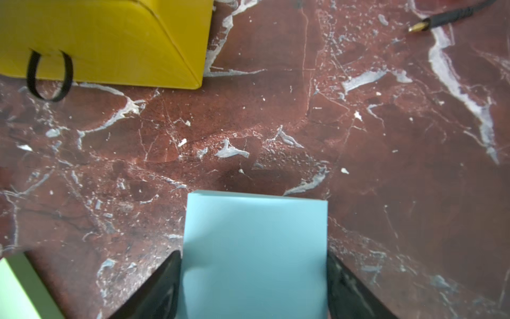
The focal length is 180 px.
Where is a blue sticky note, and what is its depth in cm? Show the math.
Pixel: (255, 247)
Edge pixels: (182, 254), (326, 254)
Size in the image = 326 - 182 = 144 px
Actual size ≈ 7.0 cm
Depth = focal length × actual size / size in the image = 180 × 7.0 / 144 = 8.8 cm
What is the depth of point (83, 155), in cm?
15.0
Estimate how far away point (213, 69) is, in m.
0.149
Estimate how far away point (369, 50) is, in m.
0.140
